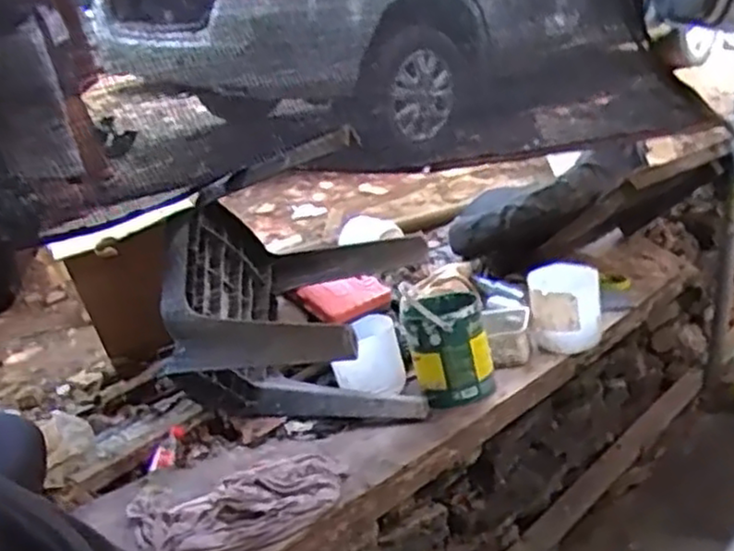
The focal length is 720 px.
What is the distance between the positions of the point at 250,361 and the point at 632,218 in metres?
1.53

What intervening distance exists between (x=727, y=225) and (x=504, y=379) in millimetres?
1176

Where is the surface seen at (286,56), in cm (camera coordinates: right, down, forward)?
(-13.7, -37.4, 122.6)

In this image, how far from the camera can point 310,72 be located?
131.1cm

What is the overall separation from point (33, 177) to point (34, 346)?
3.400ft

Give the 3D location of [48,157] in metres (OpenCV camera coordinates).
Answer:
(-0.500, -0.185, 1.125)

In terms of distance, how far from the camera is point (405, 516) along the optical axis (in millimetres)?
1546

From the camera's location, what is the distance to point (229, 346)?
4.246ft

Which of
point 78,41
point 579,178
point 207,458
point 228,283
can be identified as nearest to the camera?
point 207,458

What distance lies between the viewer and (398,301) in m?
1.82

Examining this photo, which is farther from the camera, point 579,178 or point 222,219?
point 579,178

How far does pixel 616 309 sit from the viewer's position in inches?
69.87

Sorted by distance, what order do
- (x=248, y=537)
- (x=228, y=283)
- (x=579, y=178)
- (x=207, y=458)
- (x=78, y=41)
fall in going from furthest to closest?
(x=78, y=41), (x=579, y=178), (x=228, y=283), (x=207, y=458), (x=248, y=537)

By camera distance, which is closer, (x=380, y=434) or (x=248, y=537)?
(x=248, y=537)

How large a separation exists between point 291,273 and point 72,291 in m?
0.89

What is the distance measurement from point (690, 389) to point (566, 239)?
30.97 inches

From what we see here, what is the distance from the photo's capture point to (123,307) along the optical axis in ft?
5.43

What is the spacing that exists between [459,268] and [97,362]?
988mm

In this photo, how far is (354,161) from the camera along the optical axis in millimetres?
1500

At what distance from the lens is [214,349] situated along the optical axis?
1.32m

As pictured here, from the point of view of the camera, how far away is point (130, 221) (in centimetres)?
133.6

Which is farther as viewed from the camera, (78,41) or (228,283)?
(78,41)

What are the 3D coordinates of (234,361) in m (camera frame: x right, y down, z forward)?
(-0.238, 0.156, 1.298)
